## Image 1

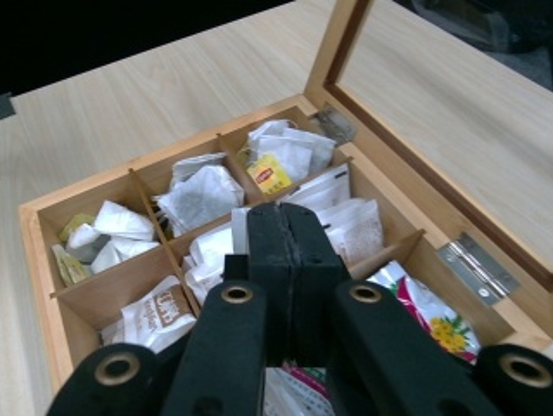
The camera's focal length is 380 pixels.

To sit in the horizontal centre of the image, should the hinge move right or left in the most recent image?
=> left
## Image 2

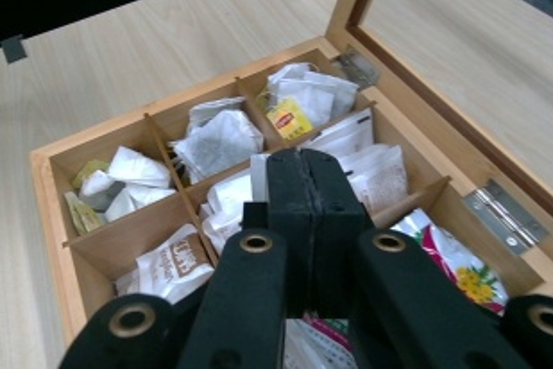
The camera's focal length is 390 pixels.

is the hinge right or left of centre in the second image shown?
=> right
